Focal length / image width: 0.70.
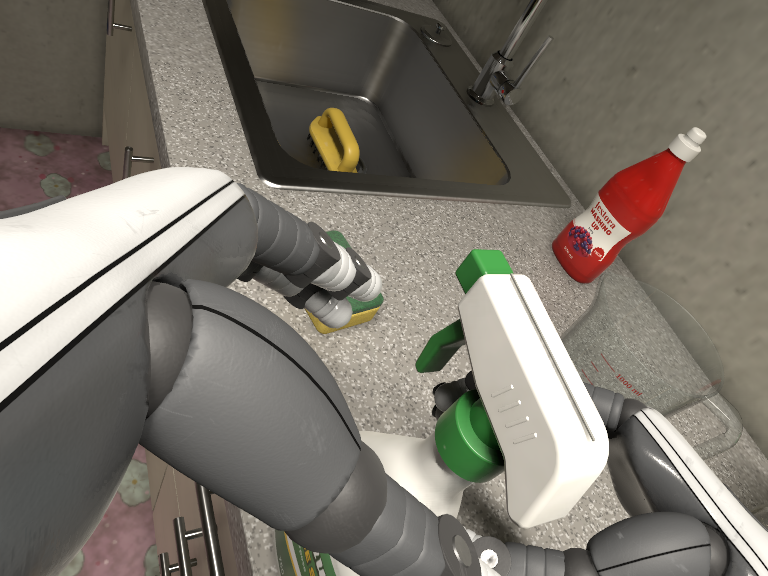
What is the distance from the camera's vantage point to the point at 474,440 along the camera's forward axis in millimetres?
206

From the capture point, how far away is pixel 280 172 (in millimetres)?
611

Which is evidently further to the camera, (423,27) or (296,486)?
(423,27)

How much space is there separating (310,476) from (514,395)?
112mm

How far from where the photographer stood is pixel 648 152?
2.520 feet

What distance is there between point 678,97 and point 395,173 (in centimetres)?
47.5

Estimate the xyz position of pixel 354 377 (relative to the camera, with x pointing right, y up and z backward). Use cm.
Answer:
(-2.6, -8.0, -48.1)

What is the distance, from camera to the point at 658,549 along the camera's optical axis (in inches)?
7.66

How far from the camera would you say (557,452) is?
172 mm

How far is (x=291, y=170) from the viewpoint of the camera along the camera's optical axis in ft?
2.039

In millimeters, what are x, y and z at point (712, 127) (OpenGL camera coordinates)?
(421, 206, -693)

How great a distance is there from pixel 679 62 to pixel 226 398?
2.735 ft

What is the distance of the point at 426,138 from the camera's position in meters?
1.003

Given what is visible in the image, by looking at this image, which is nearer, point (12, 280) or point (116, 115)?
point (12, 280)

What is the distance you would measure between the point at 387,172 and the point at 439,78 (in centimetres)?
19.0

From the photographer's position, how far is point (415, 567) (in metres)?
0.109

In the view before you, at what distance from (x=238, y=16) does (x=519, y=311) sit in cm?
91.9

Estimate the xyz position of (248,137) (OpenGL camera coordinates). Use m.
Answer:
(-0.157, 0.174, -0.626)

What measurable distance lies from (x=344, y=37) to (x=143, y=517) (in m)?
1.071

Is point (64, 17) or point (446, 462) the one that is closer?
point (446, 462)

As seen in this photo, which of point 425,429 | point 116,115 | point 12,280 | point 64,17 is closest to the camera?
point 12,280

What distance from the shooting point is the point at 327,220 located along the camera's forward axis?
597 mm

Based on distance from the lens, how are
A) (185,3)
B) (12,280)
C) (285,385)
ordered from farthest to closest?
(185,3), (285,385), (12,280)
